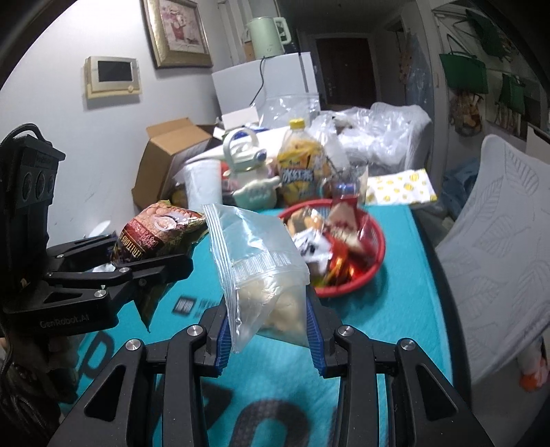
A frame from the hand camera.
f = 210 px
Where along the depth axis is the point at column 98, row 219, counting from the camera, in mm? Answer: roughly 444mm
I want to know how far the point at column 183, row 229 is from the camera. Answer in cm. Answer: roughly 13cm
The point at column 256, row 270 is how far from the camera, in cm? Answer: roughly 10cm
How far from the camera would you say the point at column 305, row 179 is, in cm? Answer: roughly 40cm
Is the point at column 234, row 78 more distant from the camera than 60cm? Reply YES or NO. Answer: YES
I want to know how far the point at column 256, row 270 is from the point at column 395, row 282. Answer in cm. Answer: roughly 26cm
